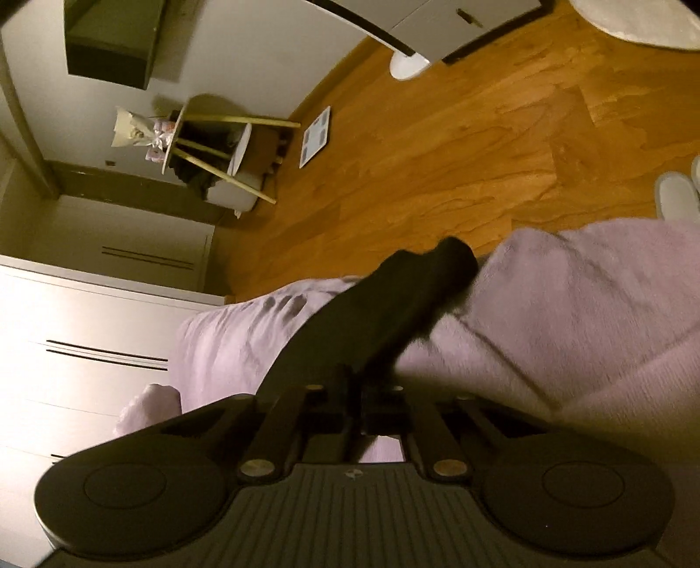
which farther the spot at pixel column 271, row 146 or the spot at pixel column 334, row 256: The spot at pixel column 271, row 146.
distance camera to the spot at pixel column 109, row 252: 2.82 m.
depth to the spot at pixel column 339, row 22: 1.03 m.
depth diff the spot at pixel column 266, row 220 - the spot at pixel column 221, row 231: -1.12 m.
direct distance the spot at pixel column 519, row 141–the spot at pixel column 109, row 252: 3.77 m.
